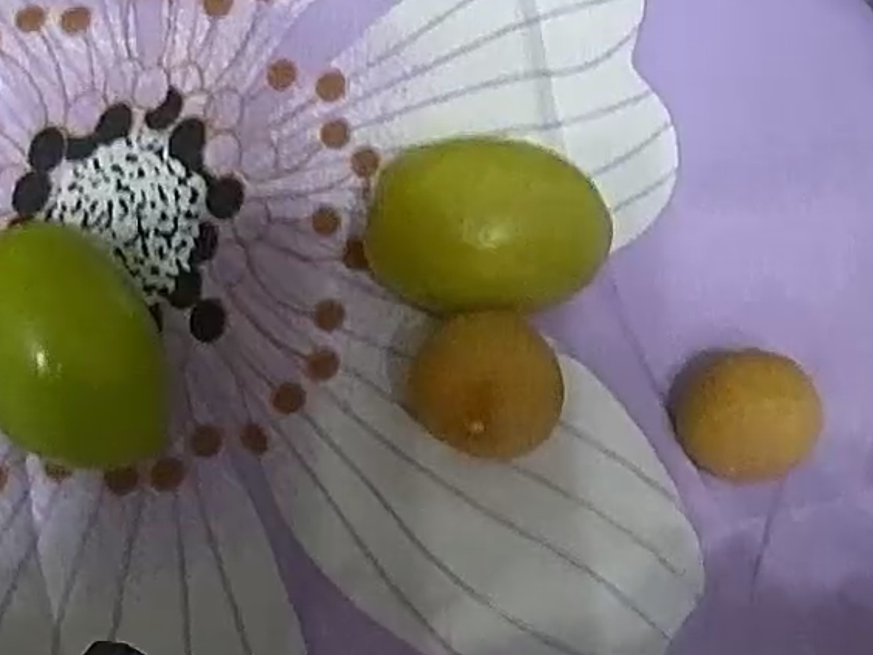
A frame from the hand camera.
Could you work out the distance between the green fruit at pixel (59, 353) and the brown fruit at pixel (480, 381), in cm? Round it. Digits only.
7
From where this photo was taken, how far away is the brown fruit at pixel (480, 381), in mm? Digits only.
159
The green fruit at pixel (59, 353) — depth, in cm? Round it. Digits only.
13
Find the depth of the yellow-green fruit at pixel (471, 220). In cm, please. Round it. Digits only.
16
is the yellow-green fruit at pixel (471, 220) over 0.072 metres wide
Nope
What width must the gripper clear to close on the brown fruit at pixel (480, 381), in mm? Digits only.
27
